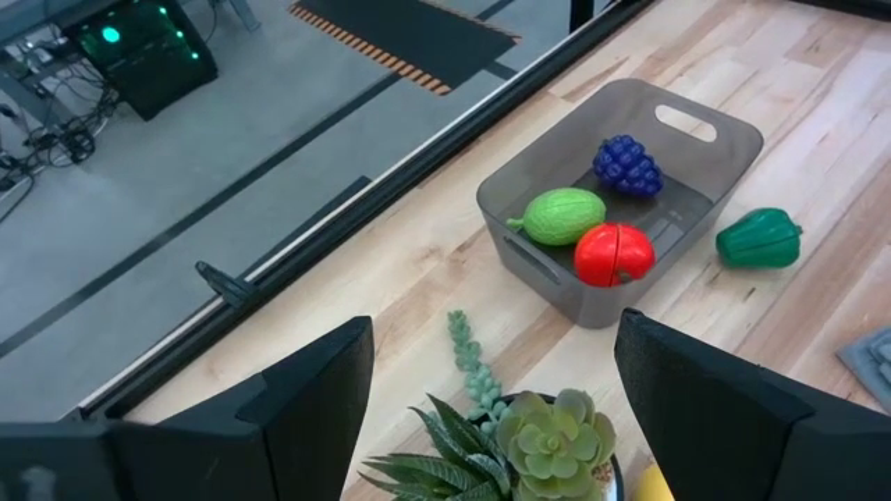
What direction, left or right, puts the gripper in line with the light green round fruit? Answer: Right
Would a 200 millimetres advance of the TCP along its approach vector fall short of the light green round fruit? Answer: Yes
How far ahead, along the approach direction, is the potted plant from the gripper fingers, in mm? Answer: 99 millimetres
Do you need to move left to be aligned with the potted plant? Answer: No
Is the dark green pepper left or right of the gripper, and by how much, in mm? Answer: 222 millimetres right
Along the tool's pointing axis, how far past the tip is the dark green pepper, in mm? Answer: 224 millimetres
